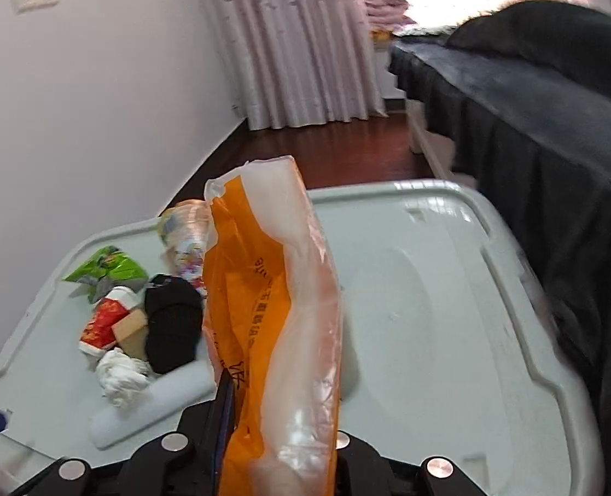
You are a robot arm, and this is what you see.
Query: From the camera, how far is the spot at column 277, row 62?
a. 2.5 meters b. 3.7 meters c. 1.7 meters d. 5.4 meters
Result: c.
Query: Say which is nearer to the lens: the spot at column 184, row 29 or the spot at column 275, row 374.
a. the spot at column 184, row 29 b. the spot at column 275, row 374
Result: b.
Query: Which of the spot at column 48, row 234 and the spot at column 188, row 146 is at the greater distance from the camera?
a. the spot at column 48, row 234 b. the spot at column 188, row 146
Result: b.
Query: How far is it from the spot at column 275, row 374 over to the spot at column 48, row 234?
a. 0.9 meters b. 0.3 meters c. 0.4 meters d. 0.6 meters
Result: a.
Query: Need depth of the spot at column 301, row 140 from the camera.
a. 1.8 meters b. 3.8 meters
Result: a.
